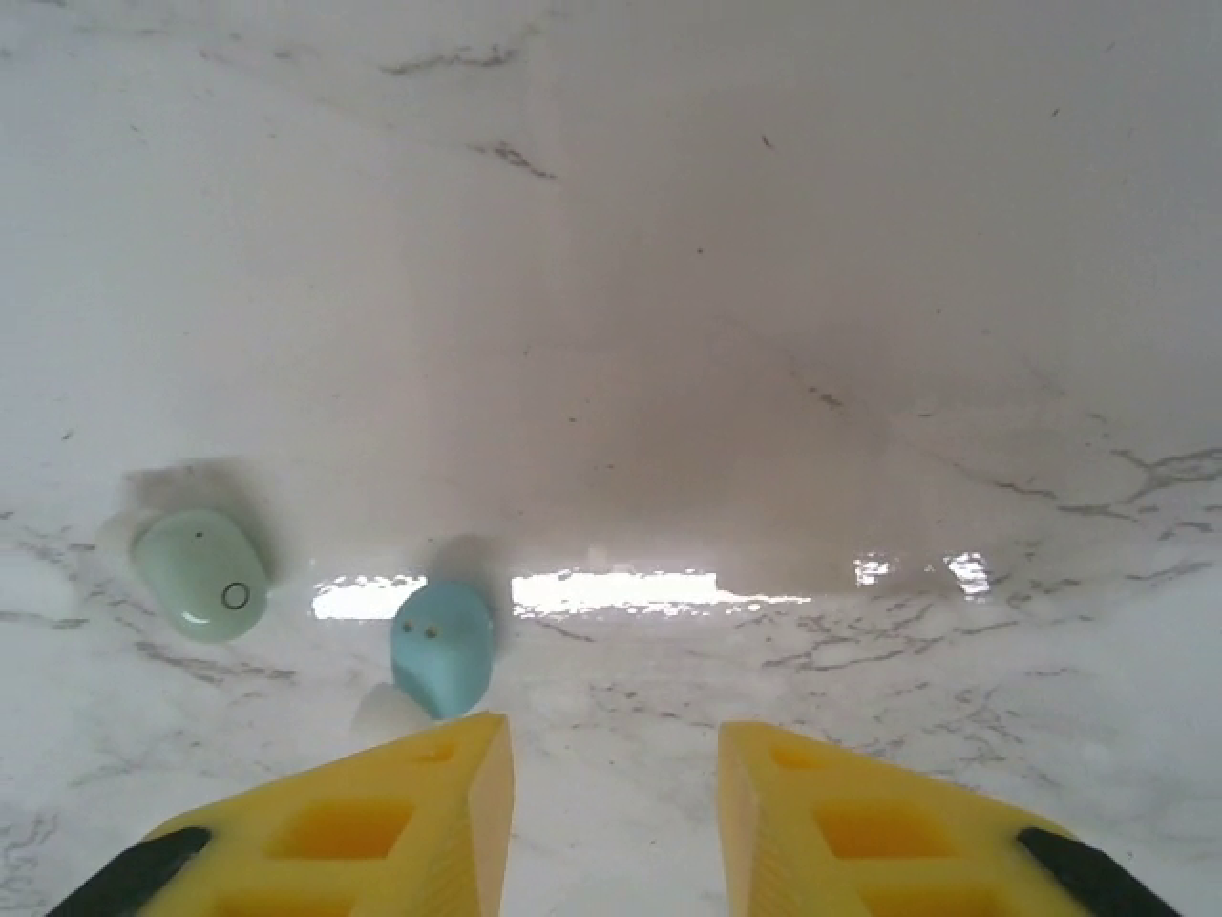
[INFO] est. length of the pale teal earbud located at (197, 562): 0.021 meters
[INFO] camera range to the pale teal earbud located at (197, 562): 0.111 meters
